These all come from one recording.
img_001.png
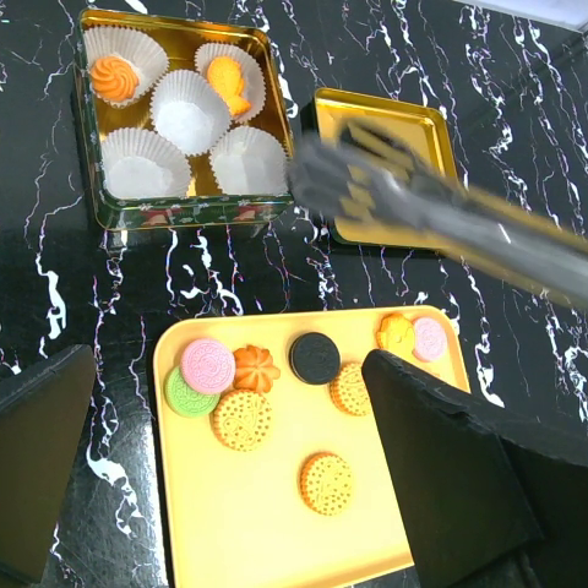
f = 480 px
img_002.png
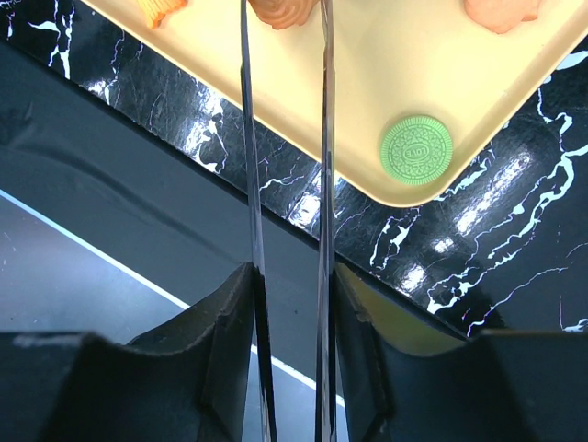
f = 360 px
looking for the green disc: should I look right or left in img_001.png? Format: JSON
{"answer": "left"}
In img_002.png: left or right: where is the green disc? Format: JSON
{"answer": "right"}
